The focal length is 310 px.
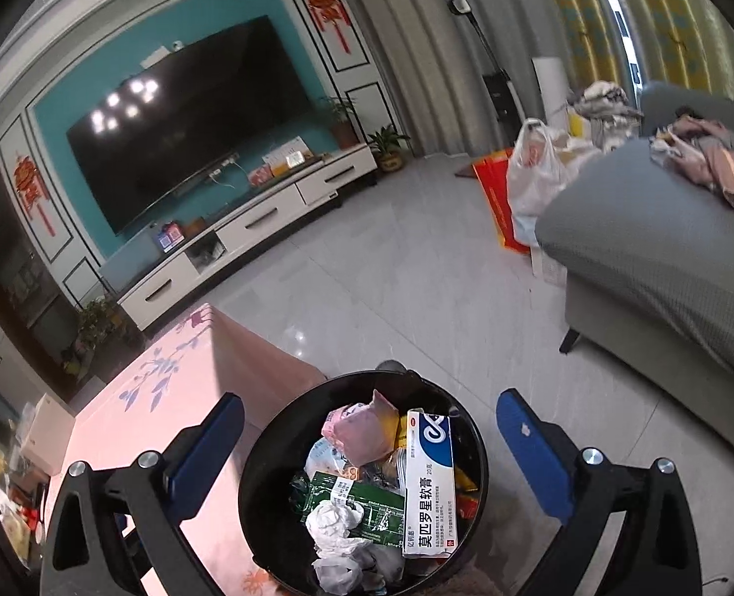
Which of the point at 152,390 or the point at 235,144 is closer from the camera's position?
the point at 152,390

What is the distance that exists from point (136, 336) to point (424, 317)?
71.51 inches

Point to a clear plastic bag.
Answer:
[337, 575]

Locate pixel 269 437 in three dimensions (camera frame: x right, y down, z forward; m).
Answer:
(-0.098, 0.137, 0.269)

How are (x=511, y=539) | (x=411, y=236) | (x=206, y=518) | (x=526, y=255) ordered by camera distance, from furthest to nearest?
(x=411, y=236)
(x=526, y=255)
(x=511, y=539)
(x=206, y=518)

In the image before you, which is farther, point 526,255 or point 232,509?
point 526,255

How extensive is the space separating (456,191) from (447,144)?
0.760 metres

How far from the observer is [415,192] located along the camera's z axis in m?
1.769

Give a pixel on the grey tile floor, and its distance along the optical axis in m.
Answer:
(402, 283), 1.106 m

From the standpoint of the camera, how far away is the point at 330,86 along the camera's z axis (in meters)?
1.863

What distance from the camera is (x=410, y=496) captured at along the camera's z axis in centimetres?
18.2

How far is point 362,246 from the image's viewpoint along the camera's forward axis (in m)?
1.457

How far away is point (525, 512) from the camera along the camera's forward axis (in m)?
0.402

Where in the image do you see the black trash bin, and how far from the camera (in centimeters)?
(362,486), 21.1 centimeters

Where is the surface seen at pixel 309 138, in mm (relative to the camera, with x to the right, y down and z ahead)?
(-418, -1149, 1965)

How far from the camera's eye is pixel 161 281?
1.597 meters

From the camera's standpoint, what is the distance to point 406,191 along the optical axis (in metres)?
1.841

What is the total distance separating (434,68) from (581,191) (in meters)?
1.815

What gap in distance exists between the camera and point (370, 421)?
246 millimetres

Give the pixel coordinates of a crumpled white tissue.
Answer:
[335, 523]

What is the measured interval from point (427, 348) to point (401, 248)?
23.38 inches
